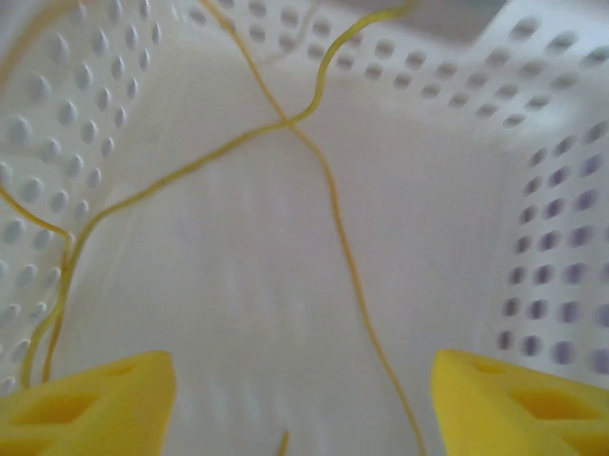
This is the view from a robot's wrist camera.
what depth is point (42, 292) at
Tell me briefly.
Point (42, 292) has a depth from the camera of 14.6 cm.
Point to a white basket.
(561, 237)
